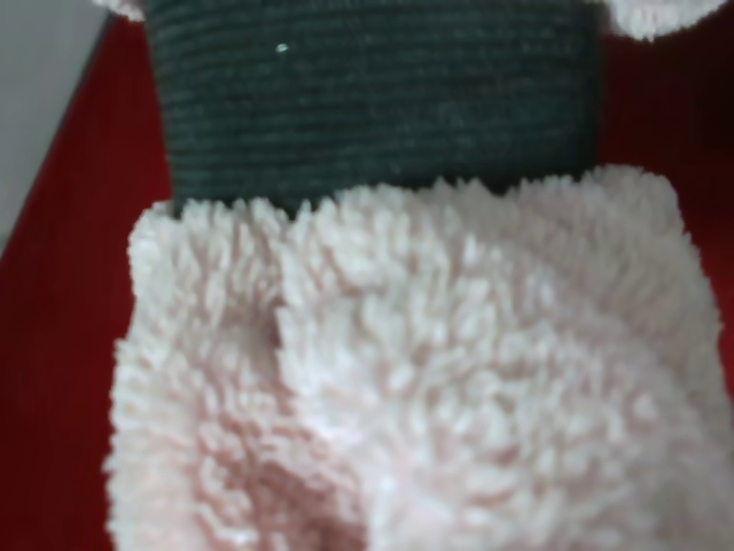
(1) Tell me the distance from the viewpoint to the point at column 713, row 185. I need it in inches.
Solution: 12
(2) Quick one: depth of the point at column 18, row 24 in inches?
Solution: 15
(3) Find the distance between the point at column 725, row 193 and the camera. I need it in inches.
Solution: 12
(4) Quick one: depth of the point at column 662, row 164 in inches?
Solution: 12
(5) How far does the point at column 727, row 192 lie from the point of view of this shot in inches?
Solution: 12
